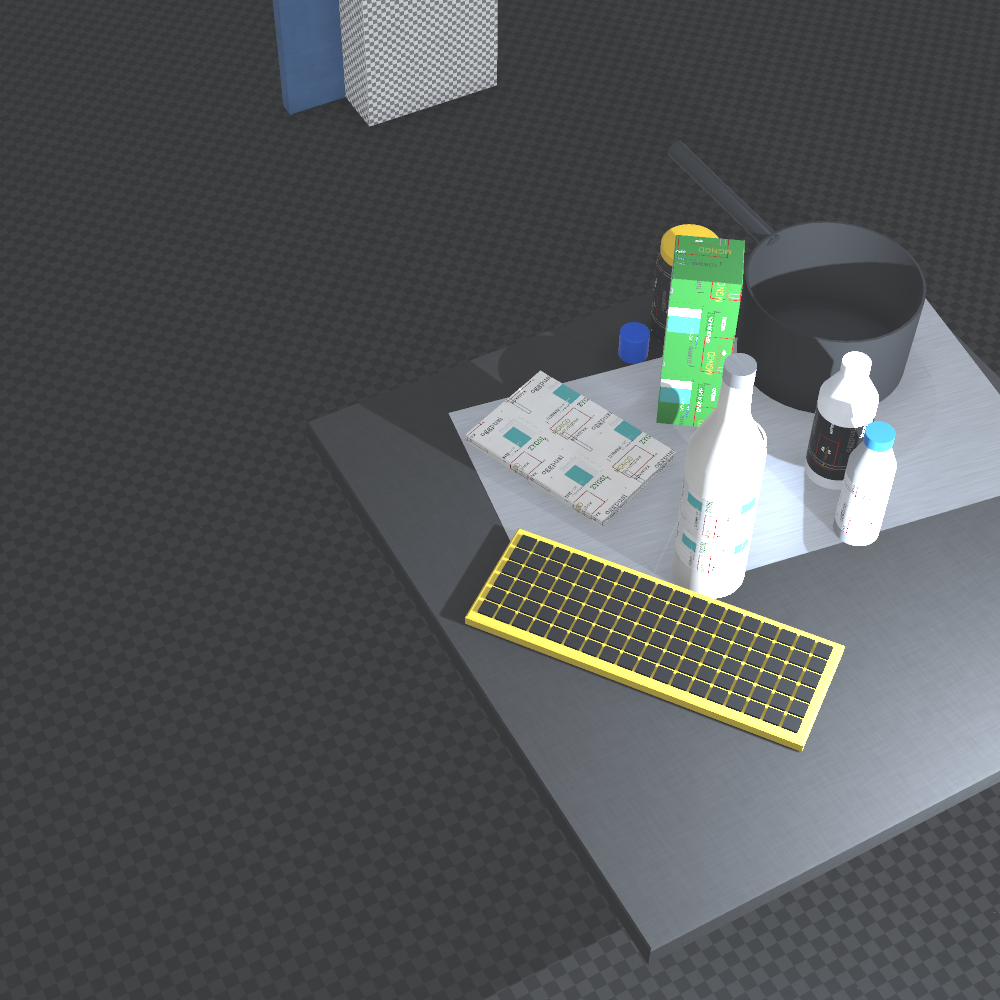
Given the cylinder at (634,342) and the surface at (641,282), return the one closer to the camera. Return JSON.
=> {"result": "cylinder at (634,342)"}
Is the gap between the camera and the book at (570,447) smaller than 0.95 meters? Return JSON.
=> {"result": false}
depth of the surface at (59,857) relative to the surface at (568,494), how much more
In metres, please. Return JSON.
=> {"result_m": 0.68}
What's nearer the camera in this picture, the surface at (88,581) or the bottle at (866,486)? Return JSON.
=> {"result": "bottle at (866,486)"}
